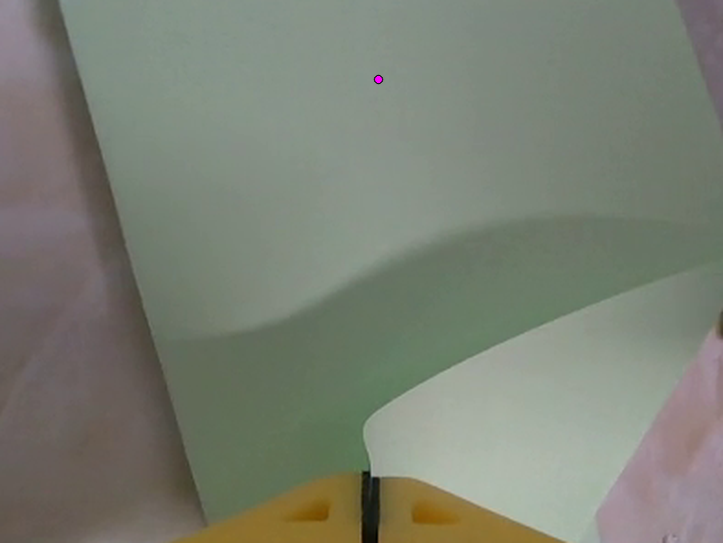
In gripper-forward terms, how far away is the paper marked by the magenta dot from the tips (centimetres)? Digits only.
5.5

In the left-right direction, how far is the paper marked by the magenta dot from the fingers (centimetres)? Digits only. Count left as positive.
-0.1

